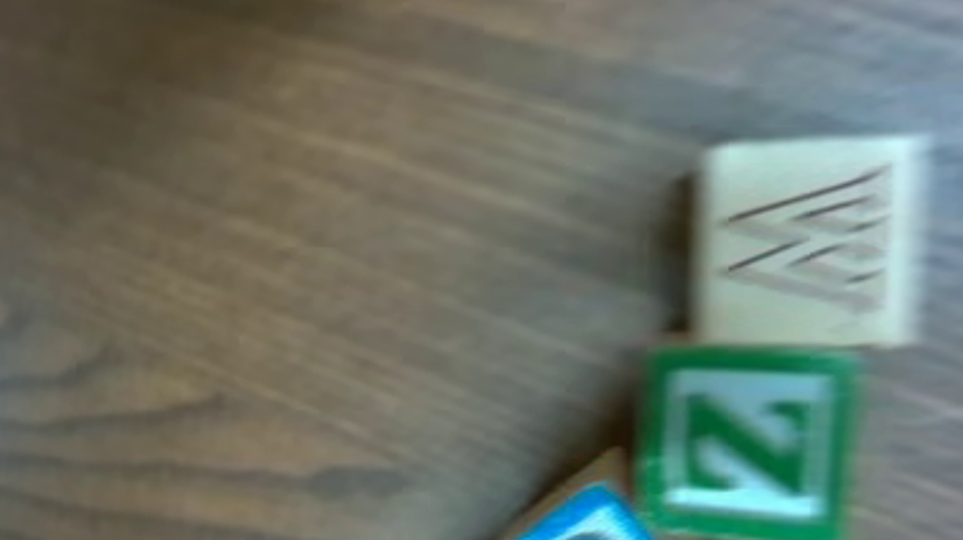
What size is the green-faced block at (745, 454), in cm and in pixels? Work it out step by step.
True span ≈ 2.9 cm
Opposite edges: (740, 535), (752, 350)
Span in the image = √((752 - 740)² + (535 - 350)²) = 185 px
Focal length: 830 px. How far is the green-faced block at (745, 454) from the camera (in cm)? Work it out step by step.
Depth = focal length · true span / span in the image = 830 · 2.9 / 185 = 13.0 cm
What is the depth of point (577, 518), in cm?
13.7
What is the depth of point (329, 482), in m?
0.188
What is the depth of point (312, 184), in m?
0.180
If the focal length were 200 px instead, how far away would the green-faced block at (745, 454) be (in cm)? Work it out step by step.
Depth = focal length · true span / span in the image = 200 · 2.9 / 185 = 3.1 cm
